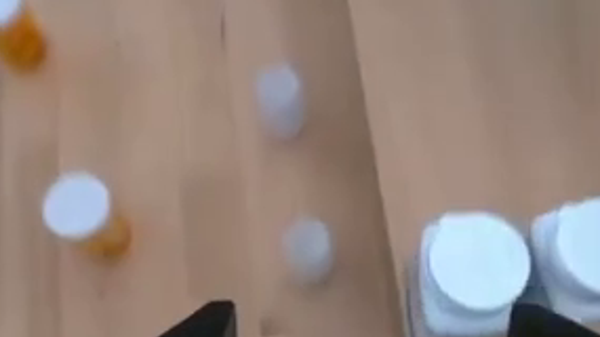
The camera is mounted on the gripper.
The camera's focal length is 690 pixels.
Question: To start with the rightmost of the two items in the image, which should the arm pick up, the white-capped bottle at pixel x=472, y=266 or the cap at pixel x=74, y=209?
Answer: the white-capped bottle

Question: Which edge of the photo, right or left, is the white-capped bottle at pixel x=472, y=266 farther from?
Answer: left

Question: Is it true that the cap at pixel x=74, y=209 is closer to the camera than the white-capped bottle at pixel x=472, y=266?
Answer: no

